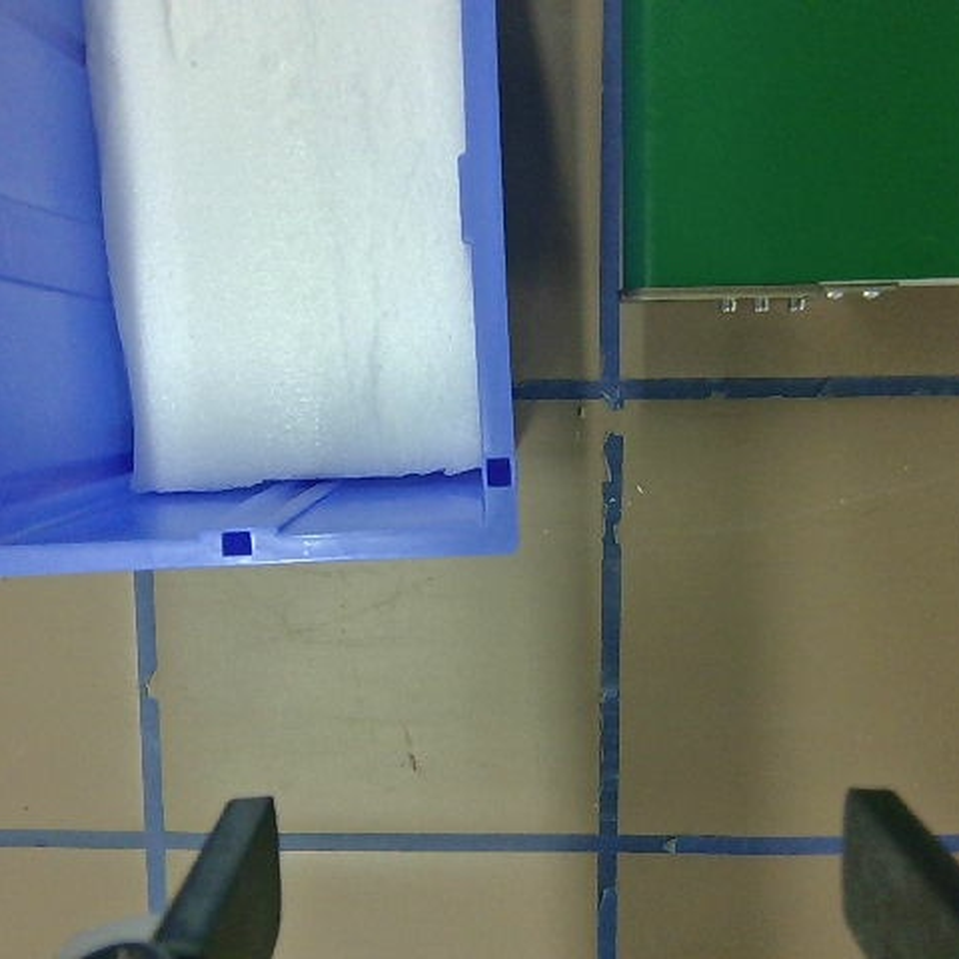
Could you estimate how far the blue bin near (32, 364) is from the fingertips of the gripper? approx. 29.5 cm
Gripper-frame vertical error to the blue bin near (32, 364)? up by 8.0 cm
